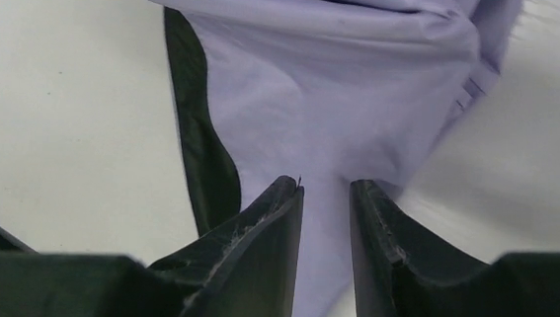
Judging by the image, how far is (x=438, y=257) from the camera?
76 mm

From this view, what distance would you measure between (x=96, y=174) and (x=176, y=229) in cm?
7.1

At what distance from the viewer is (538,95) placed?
16.6cm

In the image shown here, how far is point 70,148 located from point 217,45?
0.542 ft

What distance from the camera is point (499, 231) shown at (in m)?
0.19

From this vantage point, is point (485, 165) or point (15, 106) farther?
point (15, 106)

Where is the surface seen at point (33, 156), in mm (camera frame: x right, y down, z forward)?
(-177, -2, 331)

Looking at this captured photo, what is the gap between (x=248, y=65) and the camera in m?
0.19

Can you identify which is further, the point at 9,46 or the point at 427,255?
the point at 9,46

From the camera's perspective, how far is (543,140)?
0.17 m

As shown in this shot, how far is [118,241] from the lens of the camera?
12.18 inches

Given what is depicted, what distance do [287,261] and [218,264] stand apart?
0.04 m

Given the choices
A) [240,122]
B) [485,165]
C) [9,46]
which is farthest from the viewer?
[9,46]

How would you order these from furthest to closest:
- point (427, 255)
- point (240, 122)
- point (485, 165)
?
point (240, 122) → point (485, 165) → point (427, 255)

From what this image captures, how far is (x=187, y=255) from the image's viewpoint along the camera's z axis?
8.2cm

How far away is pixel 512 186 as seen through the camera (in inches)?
7.07

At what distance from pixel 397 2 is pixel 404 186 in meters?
0.10

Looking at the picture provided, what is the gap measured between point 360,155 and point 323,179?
2.1 centimetres

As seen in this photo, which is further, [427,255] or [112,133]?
[112,133]

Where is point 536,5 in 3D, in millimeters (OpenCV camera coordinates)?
(105, -62, 159)

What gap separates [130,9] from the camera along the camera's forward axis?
257mm

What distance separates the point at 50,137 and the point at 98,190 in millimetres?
53

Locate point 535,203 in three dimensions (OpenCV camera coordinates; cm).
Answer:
(11.3, 2.0, 17.6)
